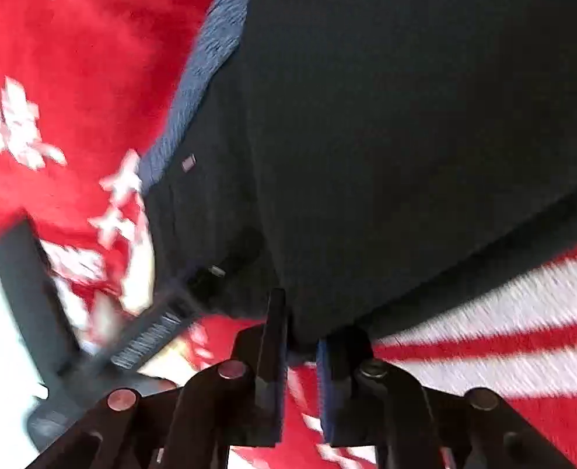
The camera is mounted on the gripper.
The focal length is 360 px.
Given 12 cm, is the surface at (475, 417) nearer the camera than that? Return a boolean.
true
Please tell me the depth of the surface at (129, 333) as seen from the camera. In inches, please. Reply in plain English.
The surface at (129, 333) has a depth from the camera of 6.0 in.
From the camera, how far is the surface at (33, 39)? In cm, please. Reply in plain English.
In this image, the depth of the surface at (33, 39) is roughly 26.0 cm.
